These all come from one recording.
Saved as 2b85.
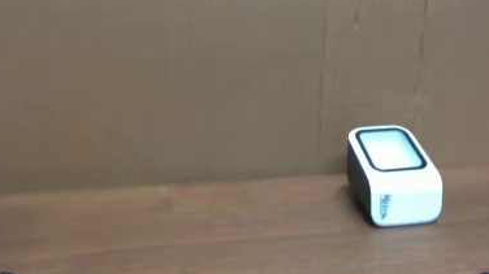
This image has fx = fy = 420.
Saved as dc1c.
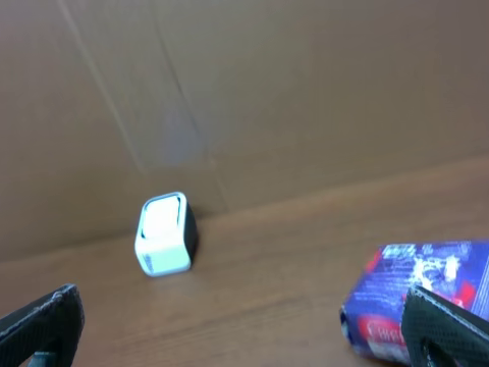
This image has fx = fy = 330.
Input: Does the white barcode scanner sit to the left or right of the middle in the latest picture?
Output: left
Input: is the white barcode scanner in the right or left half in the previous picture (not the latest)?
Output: right
